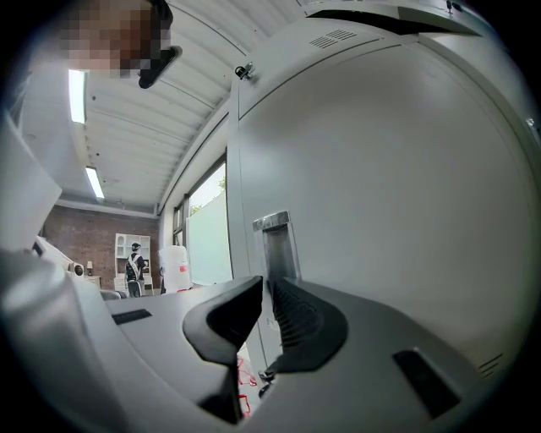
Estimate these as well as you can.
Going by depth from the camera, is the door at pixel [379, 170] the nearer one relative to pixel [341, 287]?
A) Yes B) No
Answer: A
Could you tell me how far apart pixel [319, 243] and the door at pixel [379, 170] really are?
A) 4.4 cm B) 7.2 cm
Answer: B
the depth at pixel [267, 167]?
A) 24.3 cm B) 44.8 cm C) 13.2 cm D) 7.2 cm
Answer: C
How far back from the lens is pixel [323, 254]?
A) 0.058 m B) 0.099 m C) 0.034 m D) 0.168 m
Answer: B
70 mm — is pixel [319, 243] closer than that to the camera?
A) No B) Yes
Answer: A
